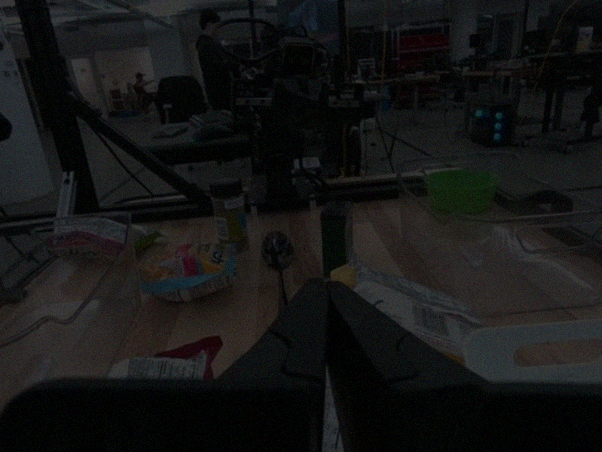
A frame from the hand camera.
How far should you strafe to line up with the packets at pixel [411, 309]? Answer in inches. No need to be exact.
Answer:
3 inches right
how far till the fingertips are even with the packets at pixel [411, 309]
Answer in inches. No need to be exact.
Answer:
approx. 7 inches
